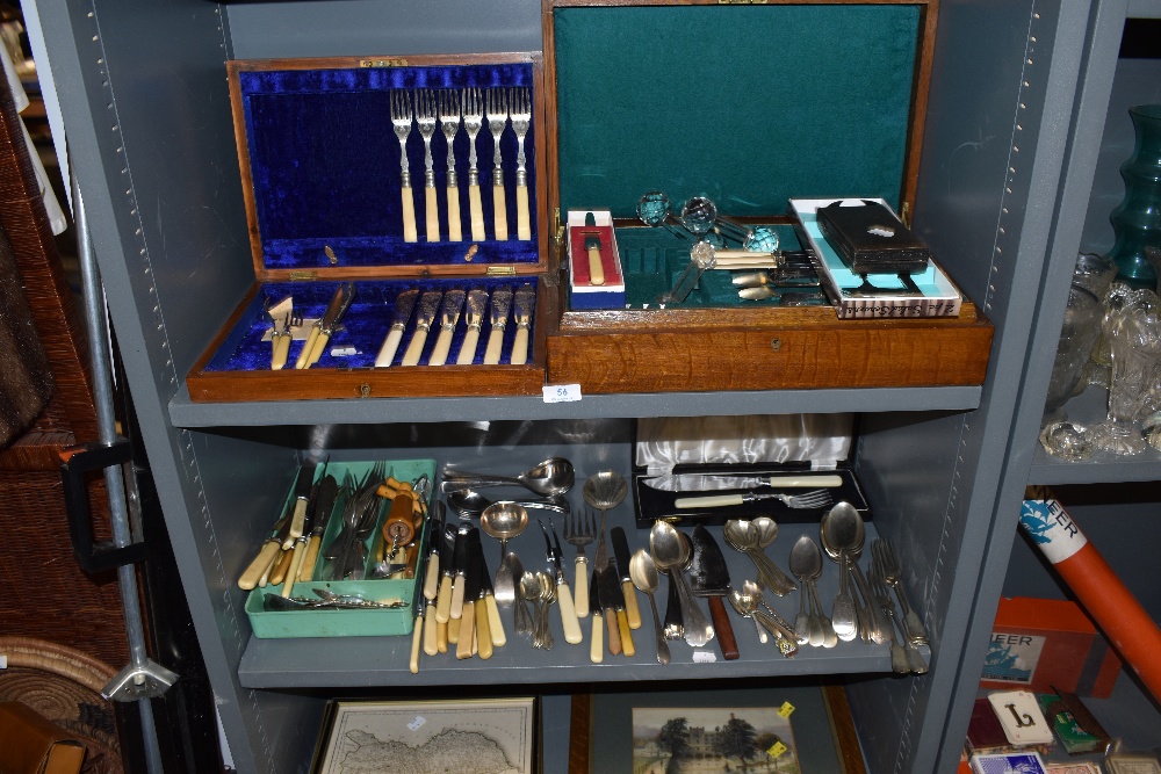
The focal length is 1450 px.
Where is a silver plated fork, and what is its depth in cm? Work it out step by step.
Pixel: (428, 161)
Opposite edges: (424, 88), (433, 240)
Size in pixels = √((433 − 424)² + (240 − 88)²) = 152 px
Actual size ≈ 18.9 cm
Depth = focal length × actual size ÷ size in pixels = 1450 × 18.9 ÷ 152 = 180.3 cm
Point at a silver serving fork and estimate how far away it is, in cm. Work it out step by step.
Pixel: (452, 178)
Opposite edges: (448, 89), (454, 240)
Size in pixels = √((454 − 448)² + (240 − 89)²) = 151 px
Actual size ≈ 18.7 cm
Depth = focal length × actual size ÷ size in pixels = 1450 × 18.7 ÷ 151 = 179.6 cm
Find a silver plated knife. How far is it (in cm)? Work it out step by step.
Pixel: (742, 480)
Opposite edges: (642, 480), (842, 480)
Size in pixels = 842 − 642 = 200 px
Actual size ≈ 28.3 cm
Depth = focal length × actual size ÷ size in pixels = 1450 × 28.3 ÷ 200 = 205.2 cm
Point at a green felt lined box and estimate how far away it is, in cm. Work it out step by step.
Pixel: (348, 587)
Opposite edges: (302, 636), (432, 460)
Size in pixels = √((432 − 302)² + (636 − 460)²) = 219 px
Actual size ≈ 27.5 cm
Depth = focal length × actual size ÷ size in pixels = 1450 × 27.5 ÷ 219 = 182.1 cm
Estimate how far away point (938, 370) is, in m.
1.59
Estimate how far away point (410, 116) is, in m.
1.79
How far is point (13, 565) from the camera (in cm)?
209.4
